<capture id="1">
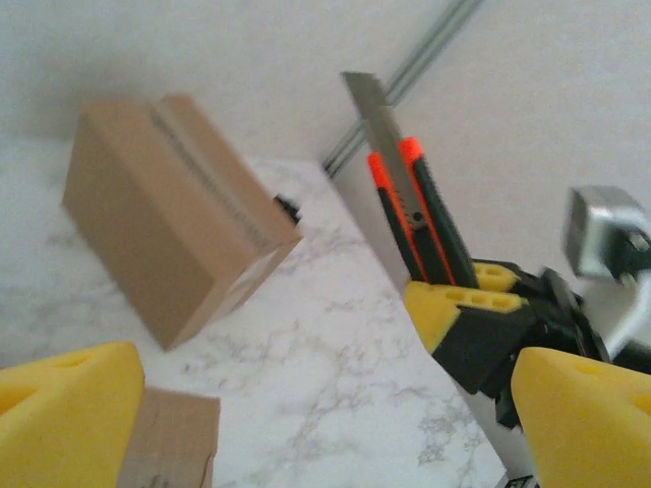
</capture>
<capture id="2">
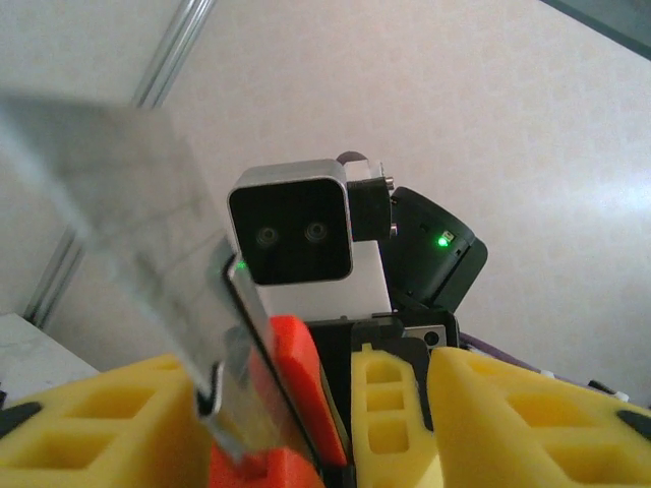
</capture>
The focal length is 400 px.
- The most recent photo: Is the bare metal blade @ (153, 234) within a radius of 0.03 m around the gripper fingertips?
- No.
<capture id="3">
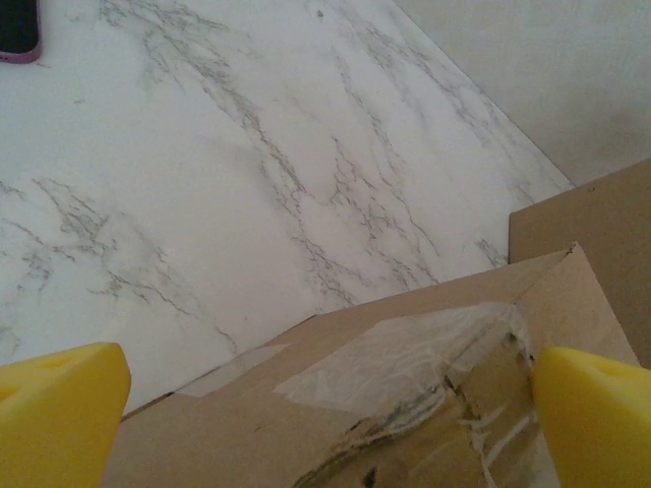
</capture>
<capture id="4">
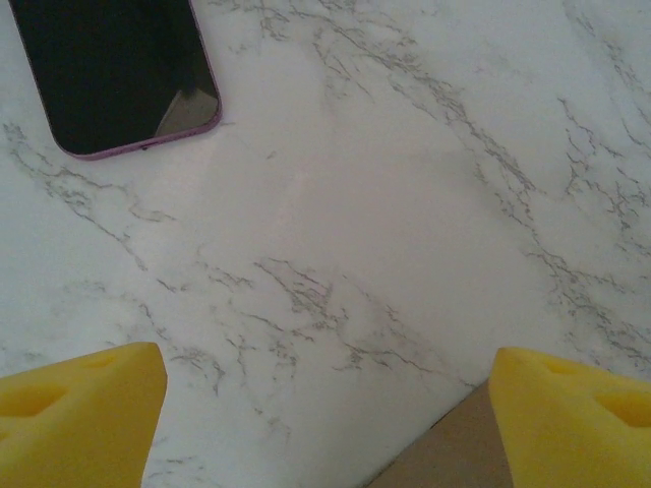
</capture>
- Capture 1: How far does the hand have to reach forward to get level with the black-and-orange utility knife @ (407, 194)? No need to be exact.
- About 0.14 m.
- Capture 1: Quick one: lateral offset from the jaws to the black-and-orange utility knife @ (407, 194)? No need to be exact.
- Right 0.04 m.
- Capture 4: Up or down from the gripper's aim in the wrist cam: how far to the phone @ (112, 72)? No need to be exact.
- Up 0.05 m.
